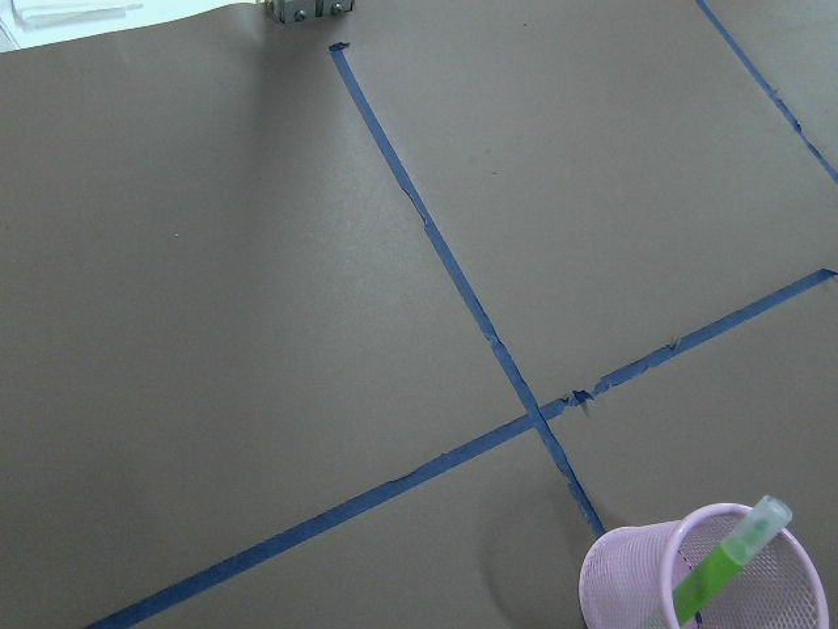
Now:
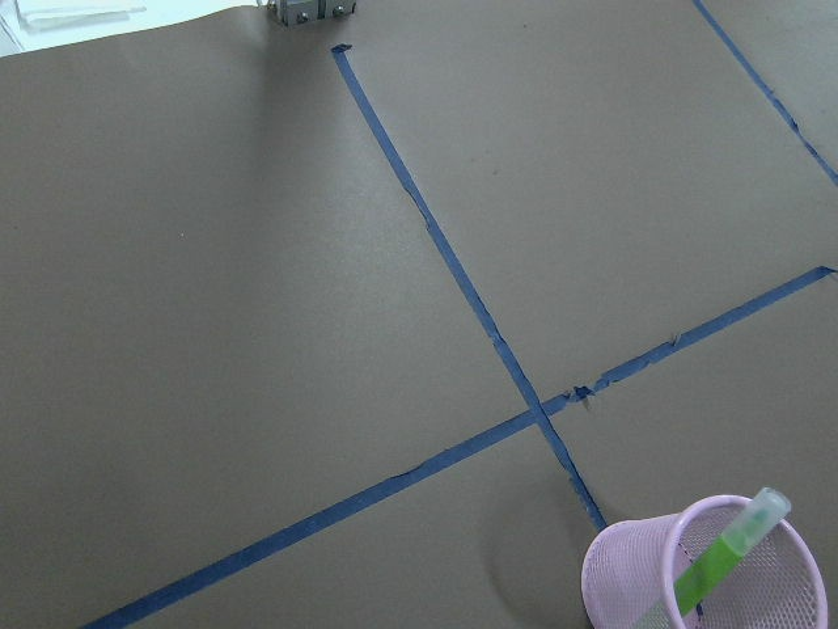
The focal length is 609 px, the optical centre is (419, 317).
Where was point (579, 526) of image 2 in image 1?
[577, 532]
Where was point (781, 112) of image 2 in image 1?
[783, 112]
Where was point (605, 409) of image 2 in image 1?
[604, 413]
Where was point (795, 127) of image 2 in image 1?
[798, 127]
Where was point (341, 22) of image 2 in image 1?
[339, 20]
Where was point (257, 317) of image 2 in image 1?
[252, 319]
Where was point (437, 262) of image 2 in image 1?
[435, 264]
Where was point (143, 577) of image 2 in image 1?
[134, 583]
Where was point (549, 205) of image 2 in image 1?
[548, 206]
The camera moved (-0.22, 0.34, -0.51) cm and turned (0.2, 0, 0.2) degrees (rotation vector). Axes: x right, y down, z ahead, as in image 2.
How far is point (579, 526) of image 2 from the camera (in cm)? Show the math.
Same point in image 1: (577, 532)
Lens distortion: small
With the camera's turn undone = (577, 532) rotated by (-0.2, 0, -0.2) degrees = (578, 534)
Shift in y = 534 - 526 = 8 px, too small to triangulate
Depth by eye: about 39.2 cm
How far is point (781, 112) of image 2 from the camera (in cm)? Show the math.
Same point in image 1: (783, 112)
Lens distortion: small
With the camera's turn undone = (783, 112) rotated by (-0.2, 0, -0.2) degrees = (782, 113)
Shift in x = 782 - 781 = 1 px, too small to triangulate
Depth by eye: about 59.4 cm
